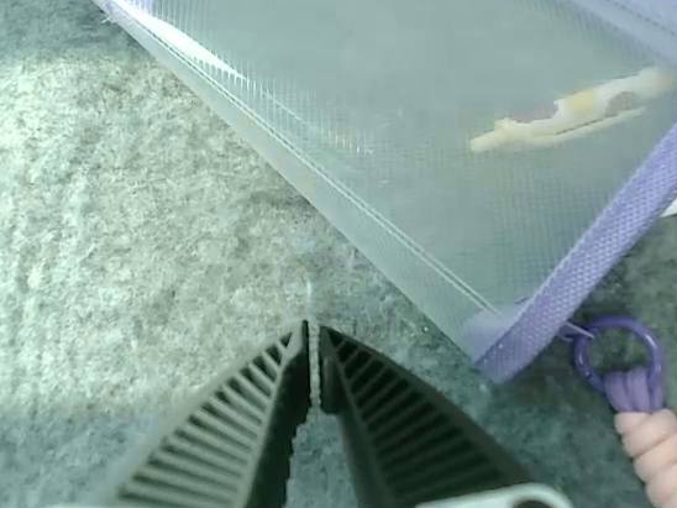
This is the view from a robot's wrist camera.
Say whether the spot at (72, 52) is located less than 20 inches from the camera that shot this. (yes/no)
yes
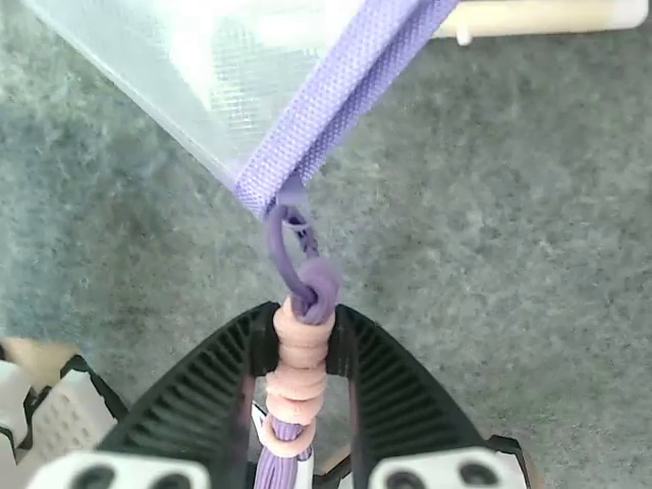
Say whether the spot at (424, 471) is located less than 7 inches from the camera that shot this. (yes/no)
yes
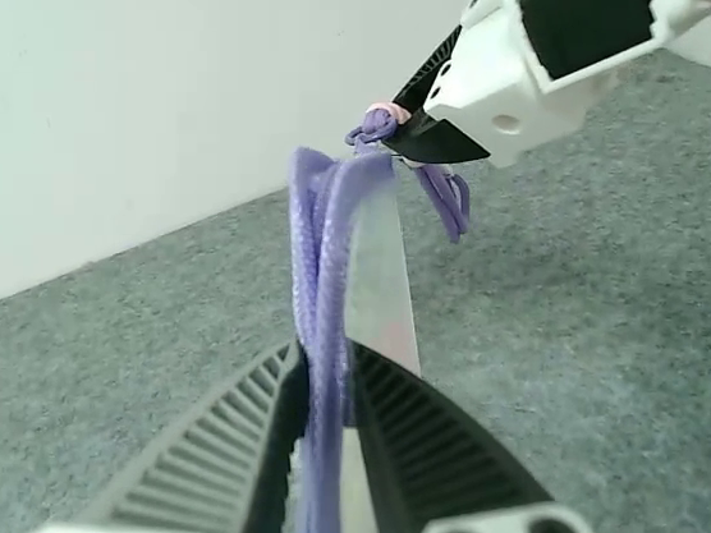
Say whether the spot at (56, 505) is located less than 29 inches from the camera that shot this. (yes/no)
yes
